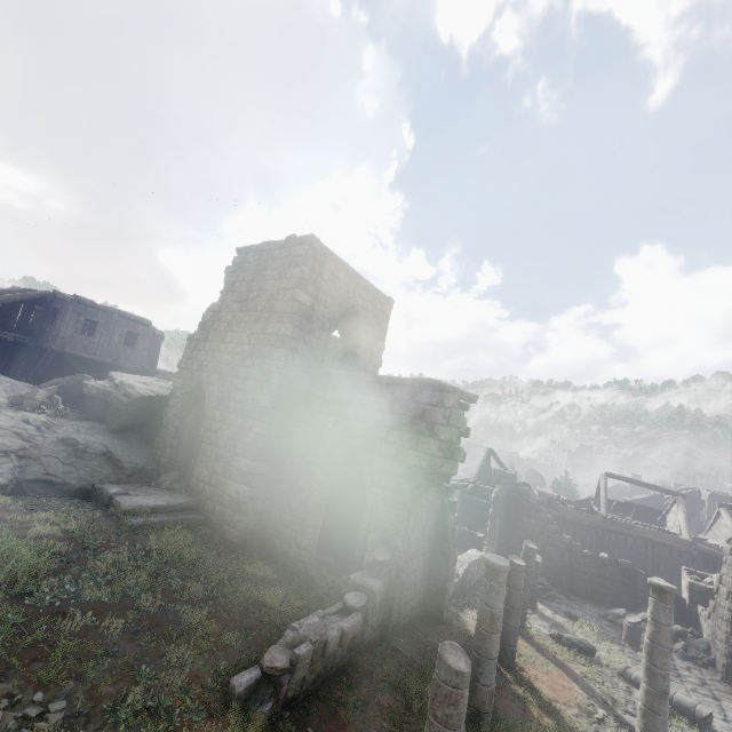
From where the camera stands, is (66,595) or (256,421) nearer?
(66,595)

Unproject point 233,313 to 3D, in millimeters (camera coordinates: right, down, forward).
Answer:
(-5115, -2015, 14172)

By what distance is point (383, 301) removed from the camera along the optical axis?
1692cm

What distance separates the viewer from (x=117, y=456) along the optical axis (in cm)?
1327

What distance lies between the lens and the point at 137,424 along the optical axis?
15.6 m

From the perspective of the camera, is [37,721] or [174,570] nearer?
[37,721]

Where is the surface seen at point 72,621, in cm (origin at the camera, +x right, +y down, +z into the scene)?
(-501, 437, 625)

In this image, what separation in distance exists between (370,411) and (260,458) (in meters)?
3.91

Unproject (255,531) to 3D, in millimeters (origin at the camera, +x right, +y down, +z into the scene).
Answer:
(-3565, 5338, 11820)

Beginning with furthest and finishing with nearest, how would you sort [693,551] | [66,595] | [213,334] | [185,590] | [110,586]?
[693,551] > [213,334] > [185,590] > [110,586] > [66,595]

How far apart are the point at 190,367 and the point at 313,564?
8.89 meters

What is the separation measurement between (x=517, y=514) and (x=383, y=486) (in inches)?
636

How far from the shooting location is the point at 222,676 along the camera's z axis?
623cm

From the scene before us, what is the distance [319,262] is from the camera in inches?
521

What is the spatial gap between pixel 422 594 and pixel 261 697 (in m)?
6.88

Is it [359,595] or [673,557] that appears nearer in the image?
[359,595]

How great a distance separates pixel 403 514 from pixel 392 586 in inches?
71.1

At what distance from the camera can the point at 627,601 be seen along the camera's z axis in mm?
19094

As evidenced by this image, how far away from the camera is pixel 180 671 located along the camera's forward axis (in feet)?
19.8

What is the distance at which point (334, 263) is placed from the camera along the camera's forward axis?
45.6 feet

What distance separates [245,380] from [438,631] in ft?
33.0

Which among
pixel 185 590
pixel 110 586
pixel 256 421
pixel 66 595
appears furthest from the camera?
pixel 256 421

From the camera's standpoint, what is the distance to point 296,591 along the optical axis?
9.92 meters
